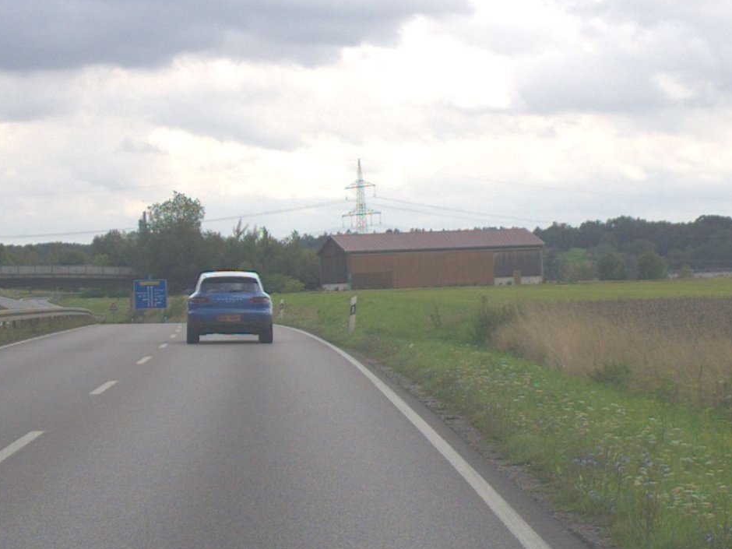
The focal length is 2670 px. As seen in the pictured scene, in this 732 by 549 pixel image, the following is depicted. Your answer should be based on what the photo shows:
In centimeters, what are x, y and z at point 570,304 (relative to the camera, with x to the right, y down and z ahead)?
(414, 59, 5422)

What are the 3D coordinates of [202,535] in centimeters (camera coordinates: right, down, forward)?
(-91, 144, 1479)

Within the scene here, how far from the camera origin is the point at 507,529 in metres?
15.2

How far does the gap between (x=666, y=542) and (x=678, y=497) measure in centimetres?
233

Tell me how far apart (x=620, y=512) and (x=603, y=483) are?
0.56 meters

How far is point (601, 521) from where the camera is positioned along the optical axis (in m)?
15.9

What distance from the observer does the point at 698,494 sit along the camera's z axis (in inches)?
652

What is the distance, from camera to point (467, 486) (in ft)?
59.9

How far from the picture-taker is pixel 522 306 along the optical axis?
195ft

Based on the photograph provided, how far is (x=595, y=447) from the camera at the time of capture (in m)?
20.4

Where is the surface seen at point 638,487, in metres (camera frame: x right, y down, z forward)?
(1.71, 1.33, 16.80)

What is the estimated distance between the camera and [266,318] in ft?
191

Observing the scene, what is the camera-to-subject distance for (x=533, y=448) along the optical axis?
70.3ft

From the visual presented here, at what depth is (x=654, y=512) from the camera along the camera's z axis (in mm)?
15124
